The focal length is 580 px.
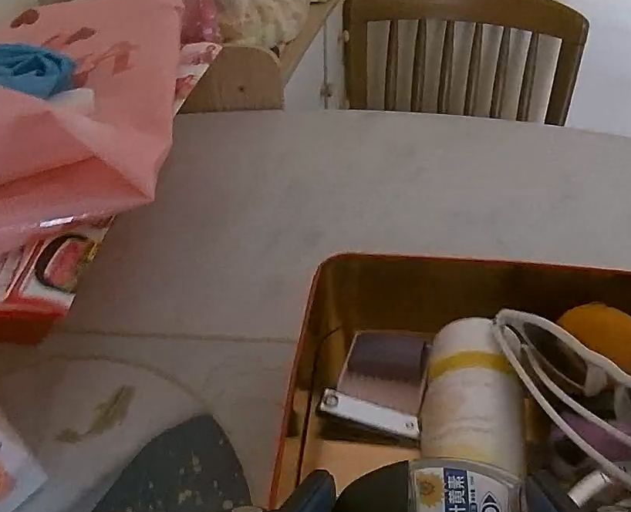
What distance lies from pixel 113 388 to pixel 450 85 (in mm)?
958

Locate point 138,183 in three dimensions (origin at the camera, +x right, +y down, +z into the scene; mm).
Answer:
(-79, -34, 247)

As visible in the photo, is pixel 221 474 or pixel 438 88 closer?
pixel 221 474

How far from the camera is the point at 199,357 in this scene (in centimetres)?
32.4

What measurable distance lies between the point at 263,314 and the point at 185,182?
0.602ft

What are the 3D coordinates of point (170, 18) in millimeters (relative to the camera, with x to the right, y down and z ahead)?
(-121, -190, 426)

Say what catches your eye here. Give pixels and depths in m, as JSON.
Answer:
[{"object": "wooden chair", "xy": [466, 55], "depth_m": 1.054}]

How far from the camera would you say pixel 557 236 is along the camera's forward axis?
0.39 meters

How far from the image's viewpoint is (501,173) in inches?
18.15

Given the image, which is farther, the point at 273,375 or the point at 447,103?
the point at 447,103

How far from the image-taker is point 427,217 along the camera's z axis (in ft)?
1.37

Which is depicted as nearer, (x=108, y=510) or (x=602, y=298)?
(x=108, y=510)

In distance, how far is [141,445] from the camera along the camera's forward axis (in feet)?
0.91

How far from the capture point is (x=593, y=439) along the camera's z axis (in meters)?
0.19

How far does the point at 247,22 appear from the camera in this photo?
2.006 feet

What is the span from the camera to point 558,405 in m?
0.21

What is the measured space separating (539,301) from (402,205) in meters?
0.17

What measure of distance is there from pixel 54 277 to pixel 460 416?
18.3 centimetres
